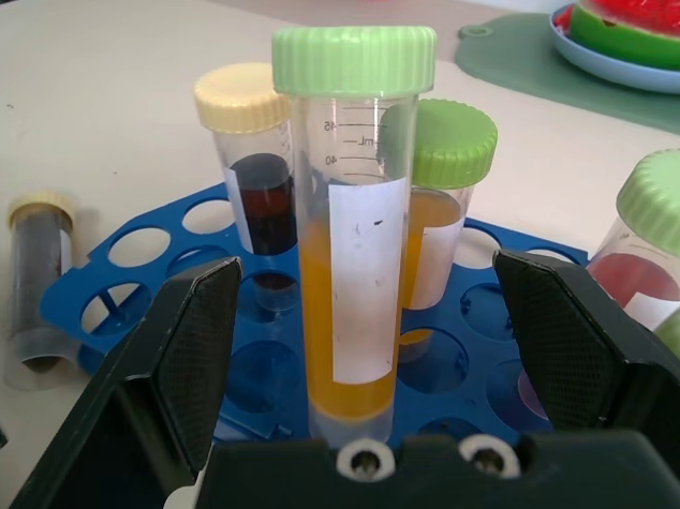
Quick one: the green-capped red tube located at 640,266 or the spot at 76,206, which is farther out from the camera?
The spot at 76,206.
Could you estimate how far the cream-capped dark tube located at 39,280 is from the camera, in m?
0.200 m.
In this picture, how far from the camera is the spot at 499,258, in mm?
104 mm.
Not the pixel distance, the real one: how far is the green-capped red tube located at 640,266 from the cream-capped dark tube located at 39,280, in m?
0.244 m.
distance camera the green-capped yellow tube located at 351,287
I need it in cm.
9.8 cm.
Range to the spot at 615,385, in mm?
63 mm.
